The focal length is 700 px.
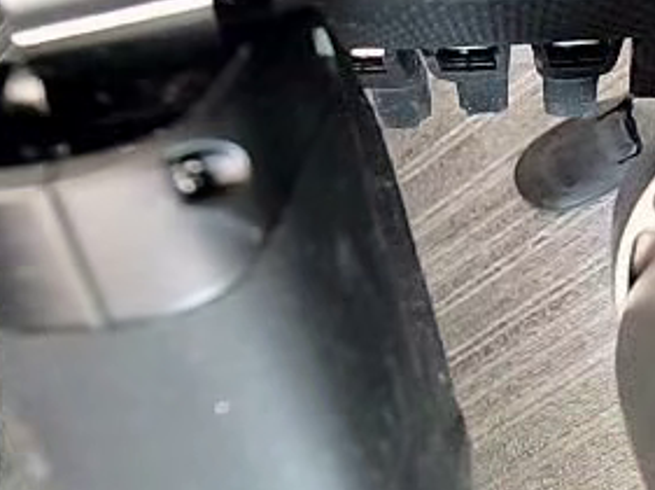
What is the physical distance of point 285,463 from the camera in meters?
0.05

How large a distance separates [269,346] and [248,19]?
0.03m

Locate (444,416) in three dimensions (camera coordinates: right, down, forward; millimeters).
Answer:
(12, 17, 70)

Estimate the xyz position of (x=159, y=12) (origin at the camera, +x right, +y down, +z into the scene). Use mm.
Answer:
(-11, -17, 55)

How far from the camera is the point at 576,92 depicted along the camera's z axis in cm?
12.8

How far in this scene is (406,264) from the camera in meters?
0.07

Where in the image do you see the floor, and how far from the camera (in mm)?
[534, 372], 587 mm

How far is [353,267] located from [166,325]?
0.049 feet

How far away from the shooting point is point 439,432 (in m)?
0.07

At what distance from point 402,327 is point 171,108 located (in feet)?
0.08

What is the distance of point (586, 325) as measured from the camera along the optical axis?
22.19 inches

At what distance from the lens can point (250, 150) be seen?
4.8cm

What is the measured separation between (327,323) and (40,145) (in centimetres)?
2.3

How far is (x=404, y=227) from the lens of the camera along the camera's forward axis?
0.246 feet

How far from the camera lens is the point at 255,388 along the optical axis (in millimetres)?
49
